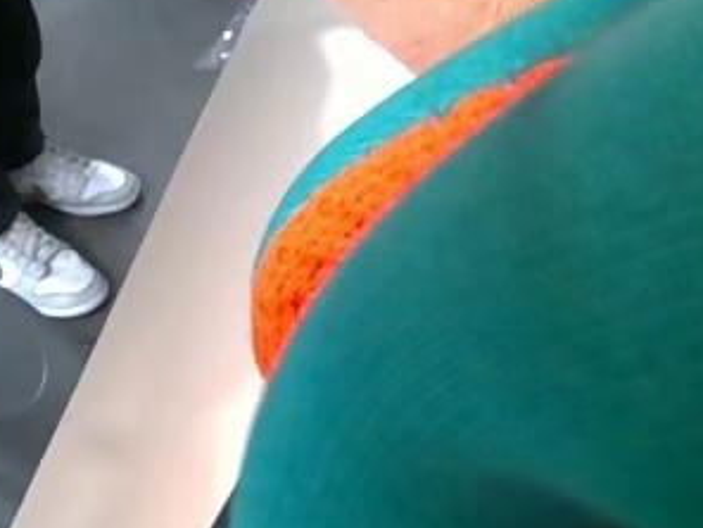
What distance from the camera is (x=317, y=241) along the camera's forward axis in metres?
0.07

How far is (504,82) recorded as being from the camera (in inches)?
2.53

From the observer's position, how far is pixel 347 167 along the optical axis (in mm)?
69

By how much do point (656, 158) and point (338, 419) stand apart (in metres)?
0.02

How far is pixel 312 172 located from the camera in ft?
0.25

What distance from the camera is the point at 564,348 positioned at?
0.170ft

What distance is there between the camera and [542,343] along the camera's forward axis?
0.05m

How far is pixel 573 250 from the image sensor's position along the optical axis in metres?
0.05

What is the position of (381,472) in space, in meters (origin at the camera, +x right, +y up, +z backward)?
(0.002, -0.012, -0.053)

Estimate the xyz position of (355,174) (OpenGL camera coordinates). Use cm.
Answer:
(0.0, 0.6, -6.7)

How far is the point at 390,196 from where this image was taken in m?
0.06

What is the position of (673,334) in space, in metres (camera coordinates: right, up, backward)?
(0.017, -0.004, -0.051)

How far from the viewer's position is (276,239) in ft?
0.24
